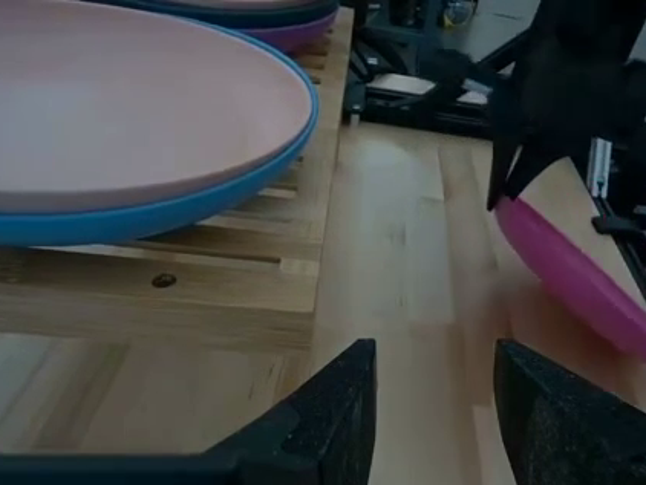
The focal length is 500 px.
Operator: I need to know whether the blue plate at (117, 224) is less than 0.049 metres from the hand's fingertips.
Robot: no
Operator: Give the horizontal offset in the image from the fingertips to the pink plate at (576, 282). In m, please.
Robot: 0.116 metres right
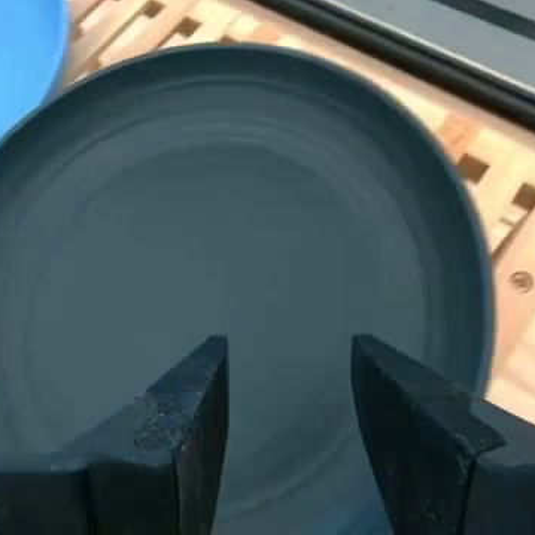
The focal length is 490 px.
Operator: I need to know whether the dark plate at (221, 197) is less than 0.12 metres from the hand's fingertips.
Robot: yes
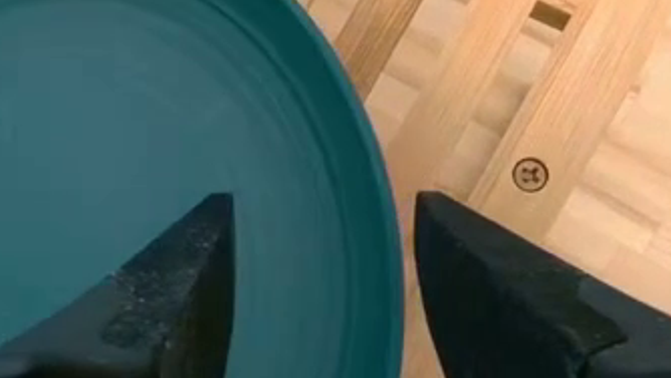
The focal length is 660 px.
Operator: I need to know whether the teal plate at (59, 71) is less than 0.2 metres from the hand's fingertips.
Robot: yes
